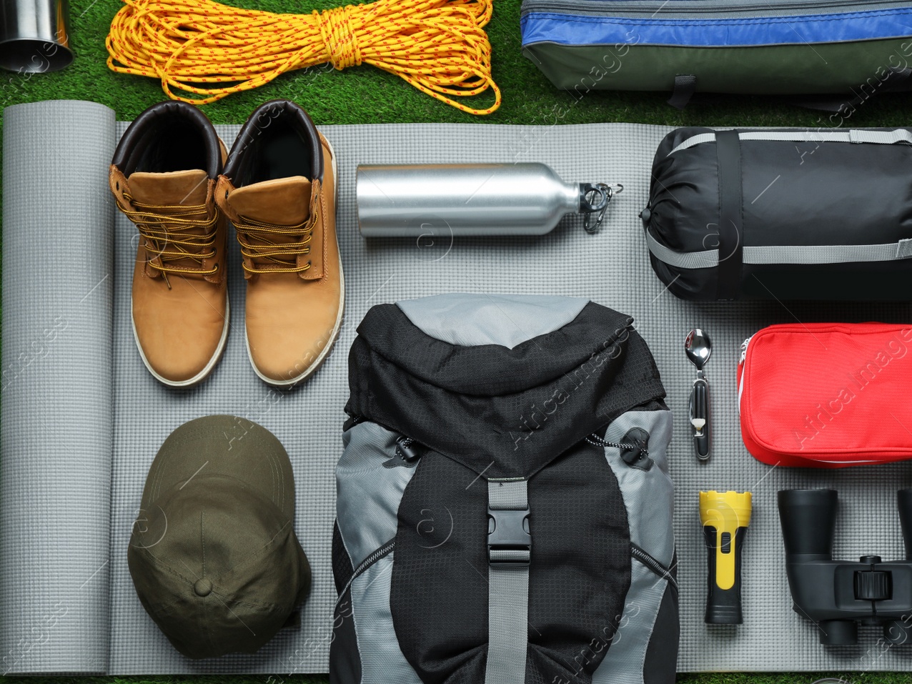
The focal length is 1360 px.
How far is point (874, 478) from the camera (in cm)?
147.0
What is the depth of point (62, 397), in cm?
142.0
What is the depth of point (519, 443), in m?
1.306
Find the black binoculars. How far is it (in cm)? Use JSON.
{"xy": [868, 574], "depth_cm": 140.4}
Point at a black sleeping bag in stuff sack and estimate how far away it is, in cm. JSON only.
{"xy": [813, 213], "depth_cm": 134.5}
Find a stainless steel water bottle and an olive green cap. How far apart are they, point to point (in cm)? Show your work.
Stainless steel water bottle: pixel (472, 199), depth ≈ 142.9 cm
Olive green cap: pixel (219, 537), depth ≈ 132.8 cm
Gap in the image plane ≈ 41.8 cm
Depth gap = 142.9 - 132.8 = 10.1 cm
Distance = √(gap in the image plane² + depth gap²) = √(41.8² + 10.1²) = 43.0 cm
